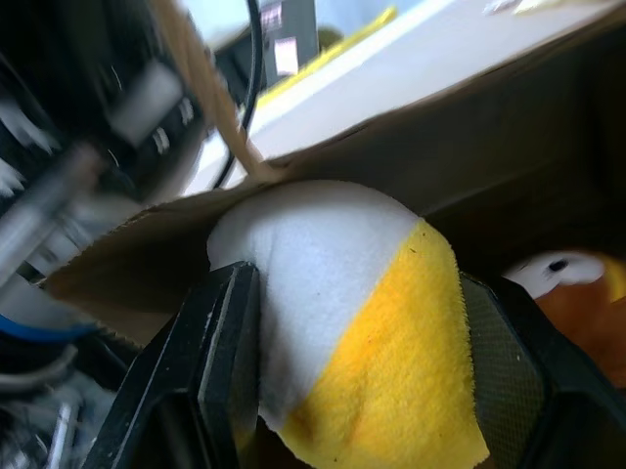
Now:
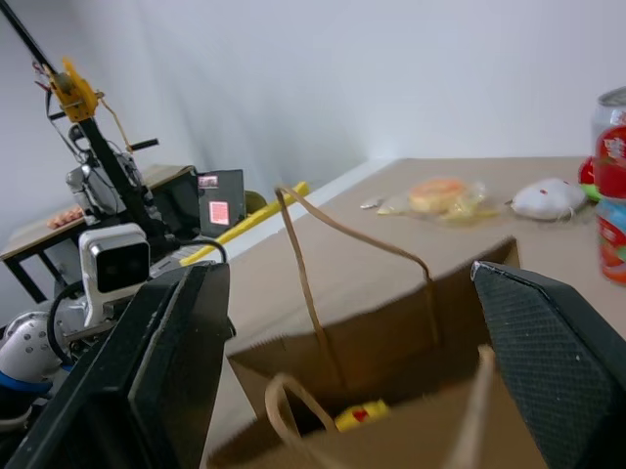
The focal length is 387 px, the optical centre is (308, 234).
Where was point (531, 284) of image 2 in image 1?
on the gripper
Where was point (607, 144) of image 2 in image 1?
out of view
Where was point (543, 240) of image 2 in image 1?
out of view
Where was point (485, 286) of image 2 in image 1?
on the gripper
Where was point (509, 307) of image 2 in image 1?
on the gripper
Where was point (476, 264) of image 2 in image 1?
on the gripper
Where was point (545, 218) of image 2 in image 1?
out of view
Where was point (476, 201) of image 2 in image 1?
out of view
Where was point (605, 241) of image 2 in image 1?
out of view
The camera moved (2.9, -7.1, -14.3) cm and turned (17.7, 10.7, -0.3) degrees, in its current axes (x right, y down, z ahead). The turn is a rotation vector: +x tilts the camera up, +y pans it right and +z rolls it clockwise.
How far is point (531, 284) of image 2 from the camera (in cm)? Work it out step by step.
Same point in image 1: it moves with the camera, so can't triangulate
Estimated depth: about 7.8 cm
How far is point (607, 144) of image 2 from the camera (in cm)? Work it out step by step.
Same point in image 1: out of view, so can't triangulate
Estimated depth: about 32.7 cm
